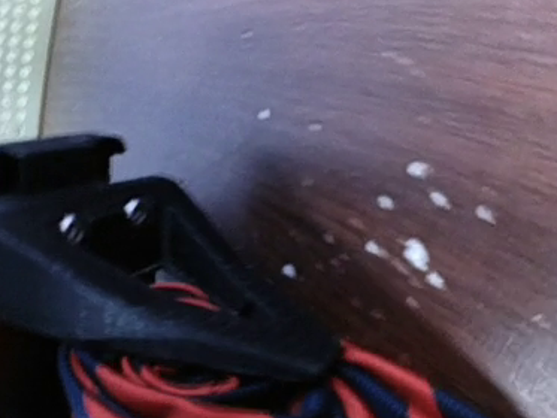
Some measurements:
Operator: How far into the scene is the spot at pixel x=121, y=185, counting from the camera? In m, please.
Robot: It's about 0.131 m away.
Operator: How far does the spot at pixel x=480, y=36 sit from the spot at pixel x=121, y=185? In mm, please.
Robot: Around 95 mm.
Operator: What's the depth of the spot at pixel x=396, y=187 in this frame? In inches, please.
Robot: 3.7 in.
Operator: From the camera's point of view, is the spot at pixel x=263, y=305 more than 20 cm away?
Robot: no
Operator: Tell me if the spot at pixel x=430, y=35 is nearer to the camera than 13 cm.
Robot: yes
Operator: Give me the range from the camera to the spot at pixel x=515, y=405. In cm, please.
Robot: 7.1 cm or so.
